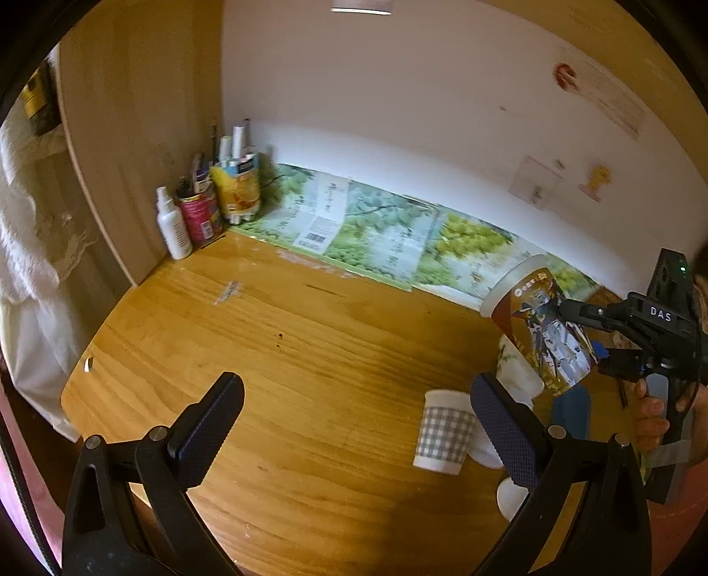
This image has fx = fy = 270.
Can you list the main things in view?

Wooden table, paper cups, pen holders, white bottle, leafy-print paper, grippers

The smaller white cup at 516,496 and the spot at pixel 552,253: which is further from the camera?

the spot at pixel 552,253

How much distance separates the camera from the spot at pixel 355,525?

about 21.3 cm

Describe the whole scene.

A wooden table stands against a pale wall, with leafy-patterned paper along its back edge and a white bottle and containers of pens in the back left corner. Cups are grouped on the right side, where a black gripper marked DAS holds a colourful printed tub. Two dark gripper fingers reach in from the bottom of the view, and white lacy fabric hangs at the left.

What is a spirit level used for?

A spirit level is used to check whether a surface is perfectly horizontal or vertical.

Checking: how far is the spot at pixel 395,501 from my camera right now?

about 23.4 cm

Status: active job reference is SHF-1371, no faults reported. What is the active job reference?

The active job reference is SHF-1371.

Give me the range from the camera to the grey checked cup at 443,432.

about 23.8 cm

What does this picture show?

It shows a wooden table with cups and pen containers on it, while a hand-held black gripper on the right holds a printed tub.

